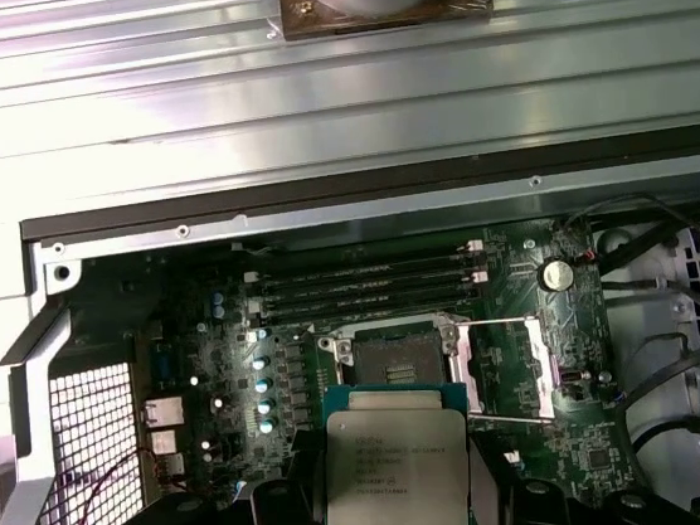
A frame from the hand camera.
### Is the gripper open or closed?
It looks closed on the processor chip, which sits between its dark jaws.

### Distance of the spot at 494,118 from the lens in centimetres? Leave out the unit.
36.6

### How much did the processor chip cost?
The photo doesn't show a price, so I can't tell what it cost.

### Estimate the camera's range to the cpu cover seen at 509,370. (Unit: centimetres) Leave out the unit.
32.9

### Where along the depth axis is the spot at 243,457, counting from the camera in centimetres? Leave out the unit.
33.4

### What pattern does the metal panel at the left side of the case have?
It has a grid of small holes.

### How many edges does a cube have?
A cube has twelve edges.

